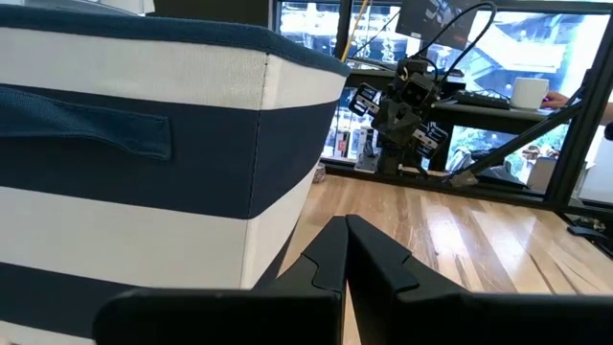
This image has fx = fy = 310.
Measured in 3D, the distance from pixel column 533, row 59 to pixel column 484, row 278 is 294.1 cm.
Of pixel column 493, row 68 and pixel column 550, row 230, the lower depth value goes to pixel column 550, row 230.
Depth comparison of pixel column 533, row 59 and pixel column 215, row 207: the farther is pixel column 533, row 59.
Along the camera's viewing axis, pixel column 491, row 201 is 83.3 cm out.
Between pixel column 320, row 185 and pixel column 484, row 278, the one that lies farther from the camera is pixel column 320, row 185.
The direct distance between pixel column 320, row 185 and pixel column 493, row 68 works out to 262.9 cm.
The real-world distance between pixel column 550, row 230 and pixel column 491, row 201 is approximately 16.2 cm.
